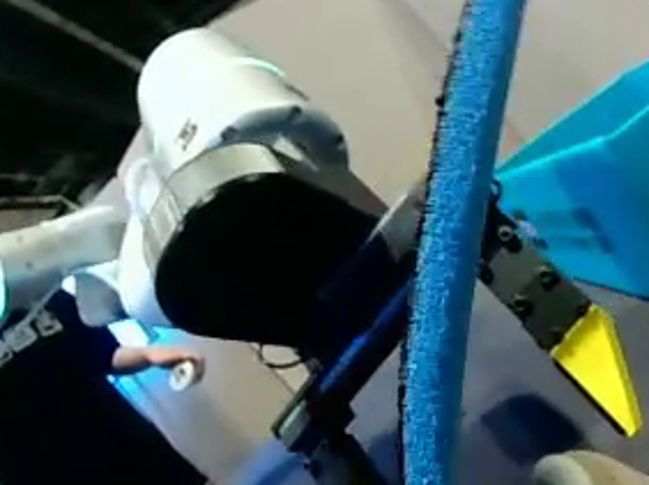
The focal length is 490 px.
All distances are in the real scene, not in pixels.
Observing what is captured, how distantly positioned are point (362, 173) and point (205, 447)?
4.201ft

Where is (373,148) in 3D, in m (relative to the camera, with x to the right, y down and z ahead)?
(0.160, -0.324, 1.638)

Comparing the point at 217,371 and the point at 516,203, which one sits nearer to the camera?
the point at 516,203

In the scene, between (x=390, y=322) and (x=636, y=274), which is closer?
(x=390, y=322)

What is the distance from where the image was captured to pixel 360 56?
1.700 metres

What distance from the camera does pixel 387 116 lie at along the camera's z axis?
1669 mm

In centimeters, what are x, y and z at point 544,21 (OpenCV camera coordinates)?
(77.9, -88.8, 159.8)

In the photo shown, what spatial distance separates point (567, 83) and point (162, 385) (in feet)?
6.640

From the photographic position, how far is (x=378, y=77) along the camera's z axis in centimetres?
169.5

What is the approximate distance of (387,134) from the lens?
5.429ft

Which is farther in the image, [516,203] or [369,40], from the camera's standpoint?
[369,40]

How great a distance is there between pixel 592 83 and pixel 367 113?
87.0 cm

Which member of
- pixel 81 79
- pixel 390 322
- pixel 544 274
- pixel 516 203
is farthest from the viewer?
pixel 81 79

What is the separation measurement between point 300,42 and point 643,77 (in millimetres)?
1341

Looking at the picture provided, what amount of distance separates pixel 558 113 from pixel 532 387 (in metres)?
1.624

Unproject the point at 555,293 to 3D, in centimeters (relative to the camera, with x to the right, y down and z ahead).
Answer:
(8.5, 1.7, 16.3)

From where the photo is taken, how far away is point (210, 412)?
1.930m

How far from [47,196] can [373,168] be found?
252.10 inches

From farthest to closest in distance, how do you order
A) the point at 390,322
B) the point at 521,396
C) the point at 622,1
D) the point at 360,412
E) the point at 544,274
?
the point at 622,1
the point at 360,412
the point at 521,396
the point at 390,322
the point at 544,274

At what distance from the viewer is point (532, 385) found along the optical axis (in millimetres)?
358

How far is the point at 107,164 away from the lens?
21.282ft

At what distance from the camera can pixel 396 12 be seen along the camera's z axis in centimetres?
177.5

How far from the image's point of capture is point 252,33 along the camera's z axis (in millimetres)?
1642
